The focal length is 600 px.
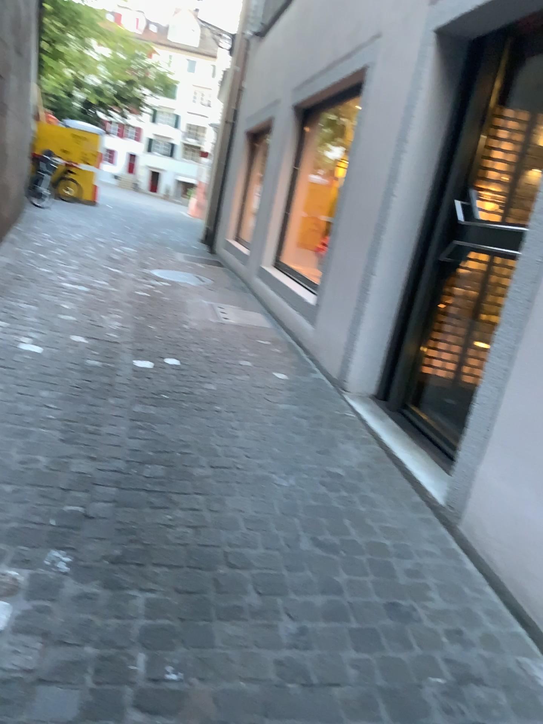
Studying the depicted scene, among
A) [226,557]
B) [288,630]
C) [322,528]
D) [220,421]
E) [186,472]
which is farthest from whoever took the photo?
[220,421]

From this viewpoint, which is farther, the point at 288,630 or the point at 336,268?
the point at 336,268

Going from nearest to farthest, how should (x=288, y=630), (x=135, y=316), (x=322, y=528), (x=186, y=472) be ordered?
(x=288, y=630)
(x=322, y=528)
(x=186, y=472)
(x=135, y=316)

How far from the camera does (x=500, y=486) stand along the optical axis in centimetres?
208

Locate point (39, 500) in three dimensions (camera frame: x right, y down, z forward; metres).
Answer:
(-0.79, 0.50, 2.06)

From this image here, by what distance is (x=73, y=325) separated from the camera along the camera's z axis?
13.8ft

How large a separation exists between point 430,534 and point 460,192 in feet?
6.15

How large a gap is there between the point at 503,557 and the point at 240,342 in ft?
9.68

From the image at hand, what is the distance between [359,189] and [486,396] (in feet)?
7.46

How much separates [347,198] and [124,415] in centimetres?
243

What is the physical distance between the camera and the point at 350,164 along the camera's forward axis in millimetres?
4469

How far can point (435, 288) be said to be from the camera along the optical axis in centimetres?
333

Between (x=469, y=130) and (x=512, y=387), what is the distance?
176cm

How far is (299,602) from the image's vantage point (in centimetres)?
179

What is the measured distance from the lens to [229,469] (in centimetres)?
254

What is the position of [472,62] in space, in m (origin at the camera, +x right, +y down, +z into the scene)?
(1.07, -1.55, 3.19)

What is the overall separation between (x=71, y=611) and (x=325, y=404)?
7.11ft

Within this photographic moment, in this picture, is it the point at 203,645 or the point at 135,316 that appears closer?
the point at 203,645

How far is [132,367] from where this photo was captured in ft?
11.9

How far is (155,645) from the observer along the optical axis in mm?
1544

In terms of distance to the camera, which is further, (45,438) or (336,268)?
(336,268)

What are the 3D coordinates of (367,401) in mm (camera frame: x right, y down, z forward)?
(585, 286, 3615)

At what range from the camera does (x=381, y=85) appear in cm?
392
